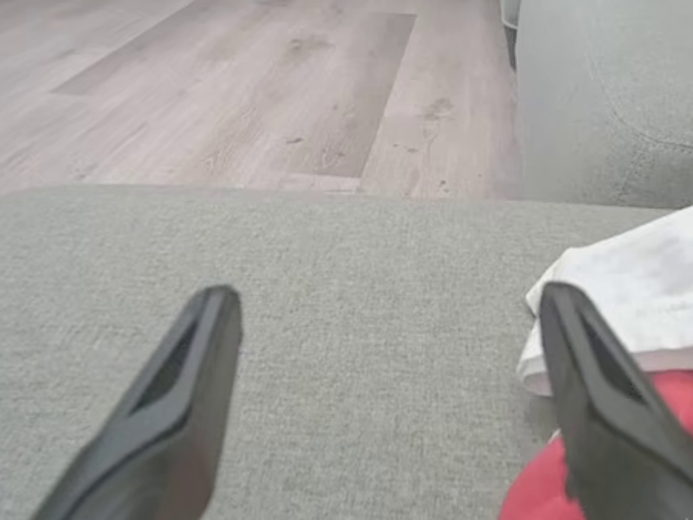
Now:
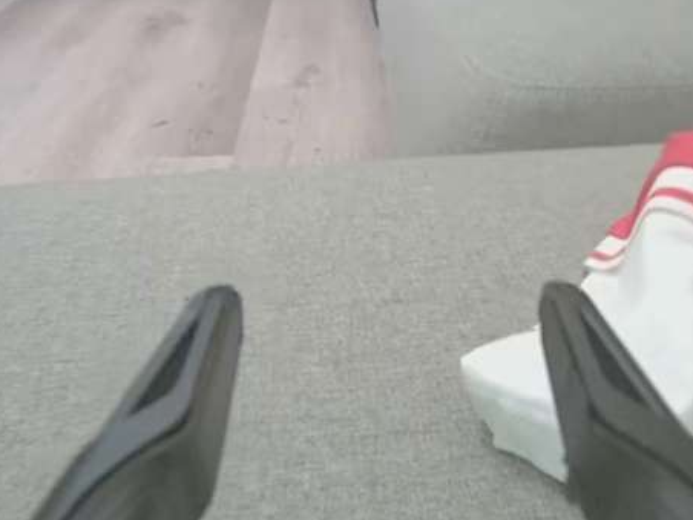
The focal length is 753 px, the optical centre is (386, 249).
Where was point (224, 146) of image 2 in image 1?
[353, 168]
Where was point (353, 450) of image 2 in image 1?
[499, 474]
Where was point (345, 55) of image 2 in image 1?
[478, 93]
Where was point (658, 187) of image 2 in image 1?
moved
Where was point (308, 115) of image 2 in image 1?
[437, 148]
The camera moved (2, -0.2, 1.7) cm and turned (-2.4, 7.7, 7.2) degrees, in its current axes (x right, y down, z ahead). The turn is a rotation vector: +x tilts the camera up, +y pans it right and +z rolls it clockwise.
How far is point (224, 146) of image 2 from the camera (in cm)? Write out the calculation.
In image 1: (353, 168)
Lens distortion: small
Corrected for the turn = (353, 168) rotated by (2.4, -7.7, -7.2) degrees = (238, 146)
Shift in x = 238 − 224 = 14 px
Pixels from centre = 238 − 386 = -148 px
Depth = (focal length × move right − pixels from centre × move ahead) / shift = (753 × 2 − (-148) × 1.7) / 14 = (1506 − (-251.6)) / 14 = 1757.6 / 14 = 125.5 cm
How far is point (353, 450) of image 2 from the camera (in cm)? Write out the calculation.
In image 1: (499, 474)
Lens distortion: small
Corrected for the turn = (499, 474) rotated by (2.4, -7.7, -7.2) degrees = (421, 428)
Shift in x = 421 − 353 = 68 px
Pixels from centre = 421 − 386 = 35 px
Depth = (focal length × move right − pixels from centre × move ahead) / shift = (753 × 2 − 35 × 1.7) / 68 = (1506 − 59.5) / 68 = 1446.5 / 68 = 21.3 cm
